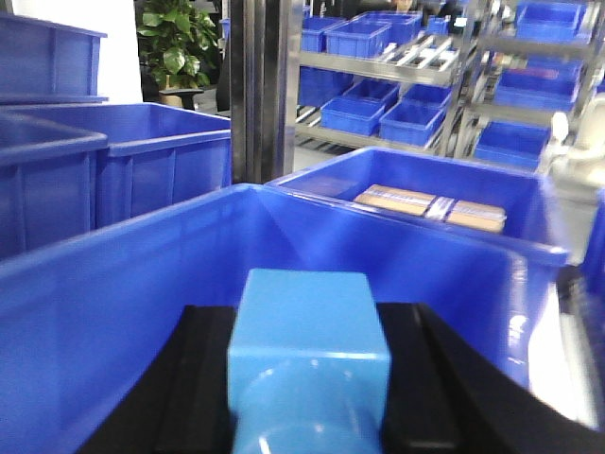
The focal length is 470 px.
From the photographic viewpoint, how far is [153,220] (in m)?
0.415

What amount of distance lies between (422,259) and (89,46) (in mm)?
922

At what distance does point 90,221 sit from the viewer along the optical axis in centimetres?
63.1

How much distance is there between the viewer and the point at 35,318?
32.6cm

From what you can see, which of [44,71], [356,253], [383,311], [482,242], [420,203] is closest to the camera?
[383,311]

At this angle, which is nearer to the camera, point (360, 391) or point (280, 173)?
point (360, 391)

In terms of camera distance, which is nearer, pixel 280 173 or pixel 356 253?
pixel 356 253

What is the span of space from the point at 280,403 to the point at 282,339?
0.012 m

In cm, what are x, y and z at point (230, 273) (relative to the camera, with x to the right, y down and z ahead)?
(-8.6, 7.3, 55.9)

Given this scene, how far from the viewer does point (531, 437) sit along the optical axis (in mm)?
66

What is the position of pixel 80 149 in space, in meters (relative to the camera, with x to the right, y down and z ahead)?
(-0.277, -0.078, 0.591)

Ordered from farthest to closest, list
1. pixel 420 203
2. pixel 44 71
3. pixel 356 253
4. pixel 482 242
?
pixel 44 71 → pixel 420 203 → pixel 356 253 → pixel 482 242

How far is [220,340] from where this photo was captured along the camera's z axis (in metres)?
0.098

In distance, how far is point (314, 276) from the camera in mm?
113

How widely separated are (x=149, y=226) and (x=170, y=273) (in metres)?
0.062

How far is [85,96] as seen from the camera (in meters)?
1.075

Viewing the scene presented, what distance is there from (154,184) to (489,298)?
50.6cm

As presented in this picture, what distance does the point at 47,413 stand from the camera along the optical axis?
1.164 ft

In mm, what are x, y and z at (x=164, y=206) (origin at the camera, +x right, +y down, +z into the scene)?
(-225, -9, 765)

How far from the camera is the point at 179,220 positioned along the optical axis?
0.445 metres

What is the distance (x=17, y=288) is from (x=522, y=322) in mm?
348

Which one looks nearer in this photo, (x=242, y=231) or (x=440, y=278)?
(x=440, y=278)

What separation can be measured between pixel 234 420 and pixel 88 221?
1.988 feet
